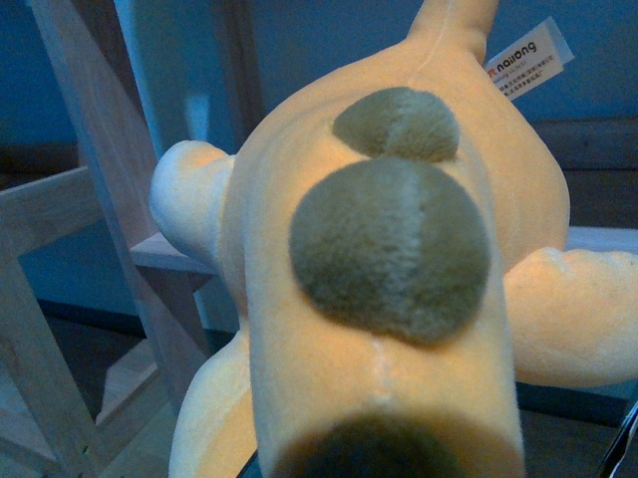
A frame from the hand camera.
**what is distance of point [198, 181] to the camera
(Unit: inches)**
5.5 inches

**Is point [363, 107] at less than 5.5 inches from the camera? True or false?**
True

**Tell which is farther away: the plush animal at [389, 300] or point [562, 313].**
Point [562, 313]

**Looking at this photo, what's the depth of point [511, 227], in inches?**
4.4 inches

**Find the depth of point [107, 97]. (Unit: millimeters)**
323 millimeters

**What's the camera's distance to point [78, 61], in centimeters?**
30.1 centimeters

